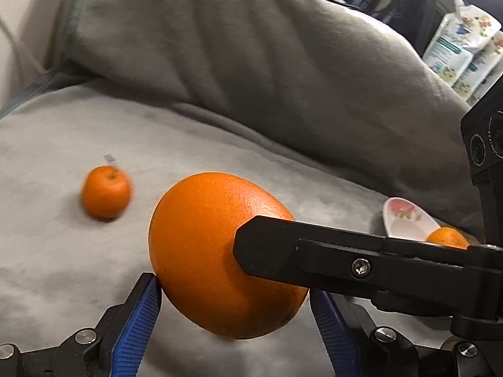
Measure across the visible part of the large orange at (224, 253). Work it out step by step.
Real span ~ 6.8 cm
Endpoints: (208, 172), (241, 339)
Span in the image = sqrt((241 - 208)**2 + (339 - 172)**2) = 170 px
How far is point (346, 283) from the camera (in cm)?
7.4
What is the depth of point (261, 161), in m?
0.330
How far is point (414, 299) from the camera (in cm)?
5.9
